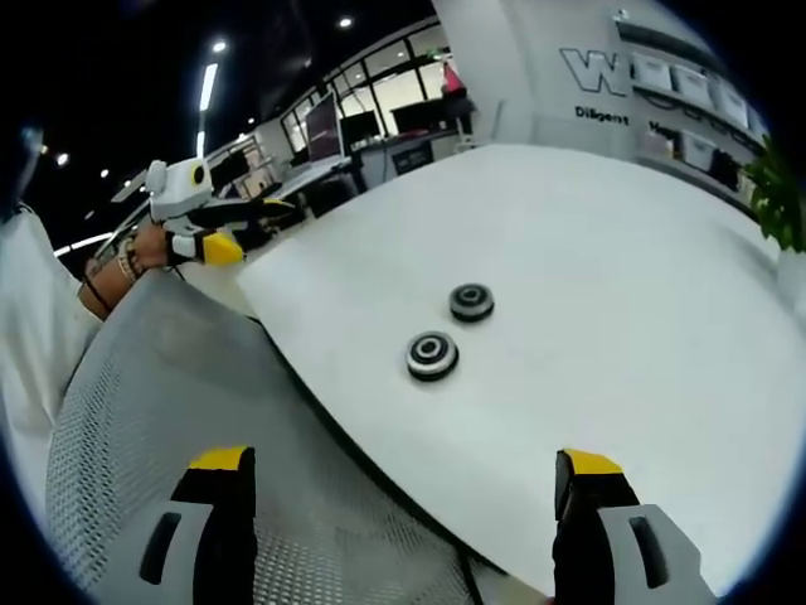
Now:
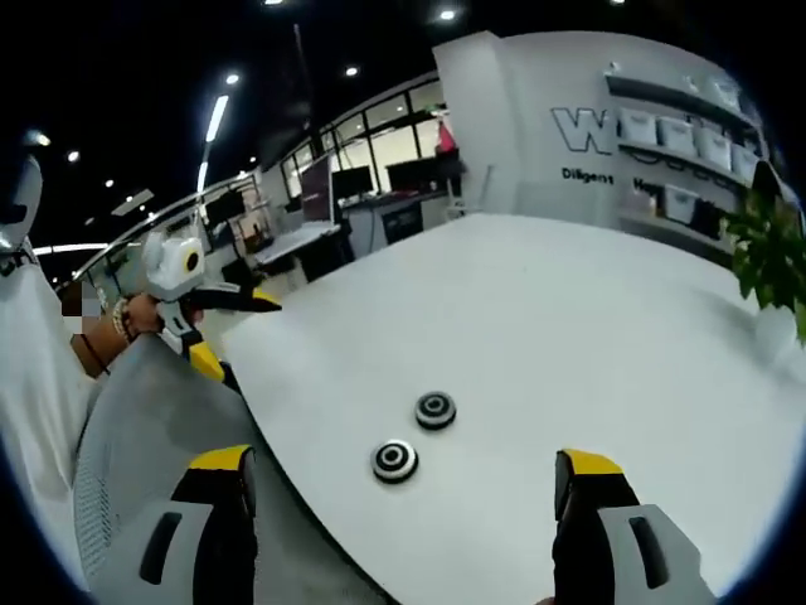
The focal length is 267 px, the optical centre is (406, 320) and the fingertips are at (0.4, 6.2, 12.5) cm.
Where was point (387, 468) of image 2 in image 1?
[423, 361]
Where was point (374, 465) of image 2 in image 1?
[408, 359]
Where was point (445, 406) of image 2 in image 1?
[482, 296]
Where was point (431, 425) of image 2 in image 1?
[467, 316]
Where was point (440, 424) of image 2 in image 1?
[477, 315]
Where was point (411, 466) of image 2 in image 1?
[450, 360]
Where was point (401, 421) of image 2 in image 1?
[433, 317]
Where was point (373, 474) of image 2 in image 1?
[407, 370]
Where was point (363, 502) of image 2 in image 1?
[396, 407]
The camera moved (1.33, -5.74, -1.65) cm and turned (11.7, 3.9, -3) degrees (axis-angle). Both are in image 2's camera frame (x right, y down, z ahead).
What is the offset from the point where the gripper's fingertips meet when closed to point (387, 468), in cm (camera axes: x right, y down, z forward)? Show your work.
Match in image 1: (423, 361)
Lens distortion: too large to triangulate
Depth: about 21.3 cm
Right of the camera: about -1.7 cm
Down from the camera: about 13.3 cm
Offset = (right, down, depth) - fingertips = (-1.7, 13.3, 21.3) - (0.4, 6.2, 12.5) = (-2.1, 7.1, 8.8) cm
Between the fingers? no
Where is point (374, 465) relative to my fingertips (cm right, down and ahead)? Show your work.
Match in image 1: (408, 359)
Lens distortion: too large to triangulate
Depth: about 21.8 cm
Right of the camera: about -2.9 cm
Down from the camera: about 13.3 cm
Offset = (right, down, depth) - fingertips = (-2.9, 13.3, 21.8) - (0.4, 6.2, 12.5) = (-3.3, 7.1, 9.3) cm
Between the fingers? no
